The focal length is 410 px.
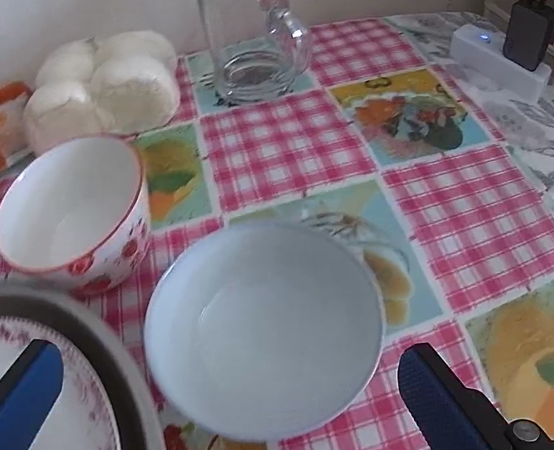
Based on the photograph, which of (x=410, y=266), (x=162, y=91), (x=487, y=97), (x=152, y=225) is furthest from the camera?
(x=487, y=97)

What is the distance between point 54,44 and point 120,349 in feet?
1.392

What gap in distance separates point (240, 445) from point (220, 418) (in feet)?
0.153

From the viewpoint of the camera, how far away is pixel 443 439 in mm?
81

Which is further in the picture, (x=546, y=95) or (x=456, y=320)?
(x=546, y=95)

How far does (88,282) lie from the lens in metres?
0.228

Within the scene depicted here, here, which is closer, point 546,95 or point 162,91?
point 162,91

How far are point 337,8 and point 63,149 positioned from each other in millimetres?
406

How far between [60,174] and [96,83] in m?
0.095

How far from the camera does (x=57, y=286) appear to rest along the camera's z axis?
0.706 ft

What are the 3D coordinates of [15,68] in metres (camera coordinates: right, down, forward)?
(-0.334, -0.207, 0.417)

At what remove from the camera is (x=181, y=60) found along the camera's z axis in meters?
0.437

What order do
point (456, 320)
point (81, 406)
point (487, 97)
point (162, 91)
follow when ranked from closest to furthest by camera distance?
point (81, 406) → point (456, 320) → point (162, 91) → point (487, 97)

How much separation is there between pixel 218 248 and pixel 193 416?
0.300 ft

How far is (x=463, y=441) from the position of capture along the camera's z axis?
0.238 feet

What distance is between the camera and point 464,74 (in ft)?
1.246

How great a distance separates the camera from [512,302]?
232 mm

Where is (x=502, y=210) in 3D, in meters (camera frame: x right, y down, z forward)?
(0.173, -0.010, 0.275)

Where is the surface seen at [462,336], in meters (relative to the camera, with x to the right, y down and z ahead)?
(0.115, 0.067, 0.224)

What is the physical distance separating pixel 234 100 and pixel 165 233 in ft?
0.532

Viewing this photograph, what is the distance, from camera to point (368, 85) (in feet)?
1.226

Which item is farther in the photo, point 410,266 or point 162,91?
point 162,91

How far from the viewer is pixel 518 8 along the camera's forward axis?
300 mm
